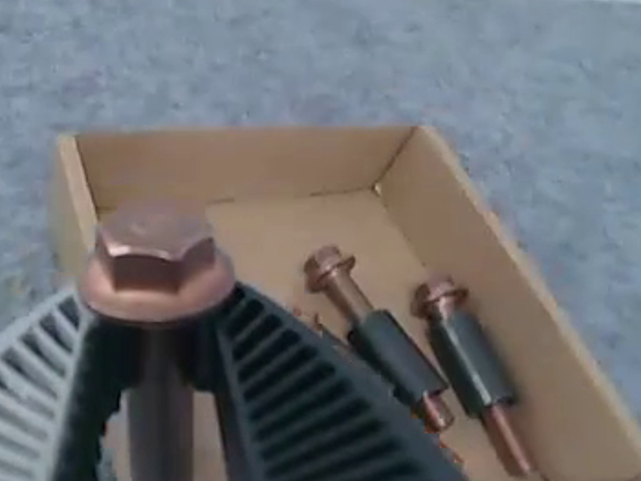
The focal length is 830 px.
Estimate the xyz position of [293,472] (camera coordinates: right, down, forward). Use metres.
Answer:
(-0.003, 0.024, 0.089)

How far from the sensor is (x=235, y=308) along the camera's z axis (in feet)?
0.382

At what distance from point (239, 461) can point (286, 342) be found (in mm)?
19

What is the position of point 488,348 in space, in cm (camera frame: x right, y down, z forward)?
(6.5, 4.2, 34.2)

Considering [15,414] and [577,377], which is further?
[577,377]

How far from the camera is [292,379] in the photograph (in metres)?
0.101

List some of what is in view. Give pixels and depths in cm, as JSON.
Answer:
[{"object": "copper bolt", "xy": [154, 423], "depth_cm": 12.6}]

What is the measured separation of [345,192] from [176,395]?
281 millimetres

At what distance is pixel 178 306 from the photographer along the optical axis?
0.111m

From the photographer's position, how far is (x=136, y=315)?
0.358 feet

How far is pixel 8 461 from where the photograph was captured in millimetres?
86

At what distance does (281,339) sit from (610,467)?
237 mm

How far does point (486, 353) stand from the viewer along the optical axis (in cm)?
33.9

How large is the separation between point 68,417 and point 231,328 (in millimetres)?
27

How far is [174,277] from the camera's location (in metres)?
0.110

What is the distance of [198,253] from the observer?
113 mm

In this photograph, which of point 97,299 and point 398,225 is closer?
point 97,299
